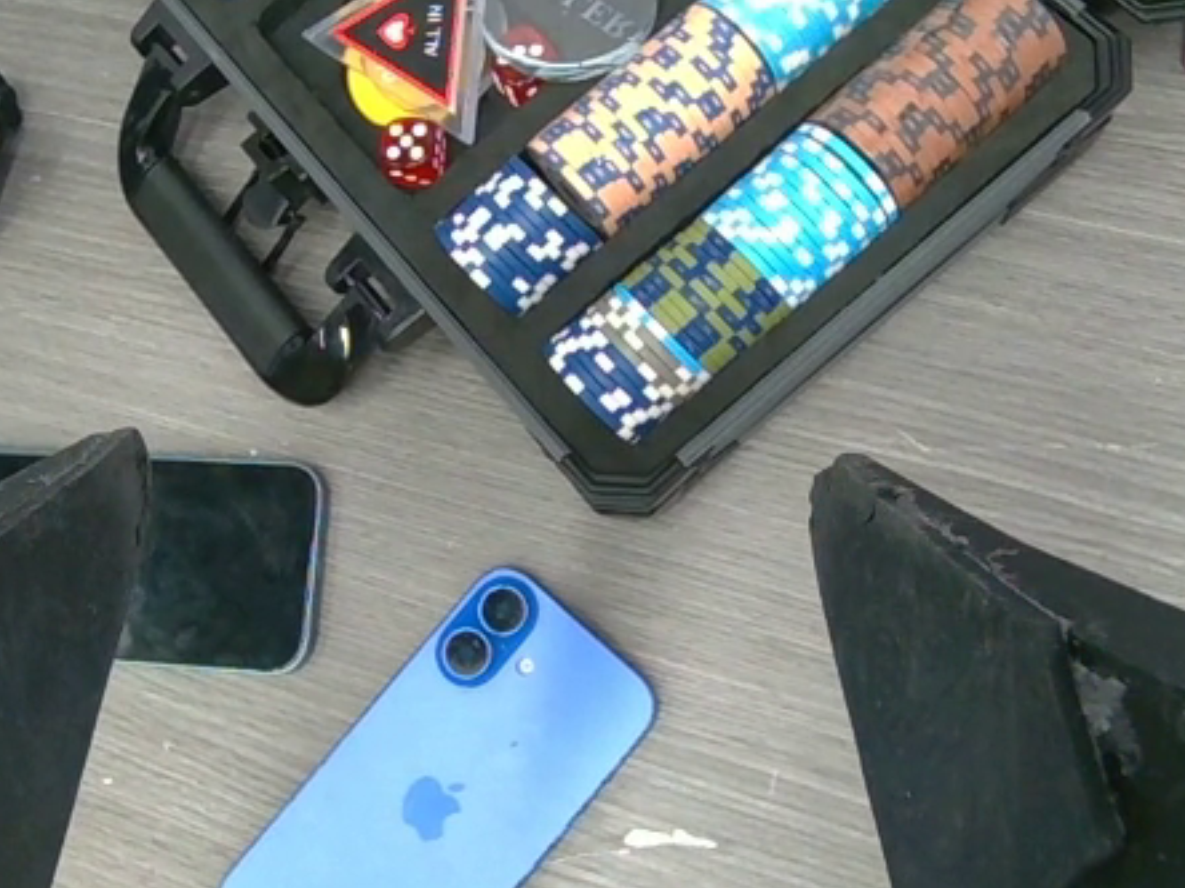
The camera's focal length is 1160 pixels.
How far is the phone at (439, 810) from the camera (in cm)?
36.0
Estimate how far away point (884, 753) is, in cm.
12.2
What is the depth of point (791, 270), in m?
0.327
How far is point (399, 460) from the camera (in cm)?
40.0
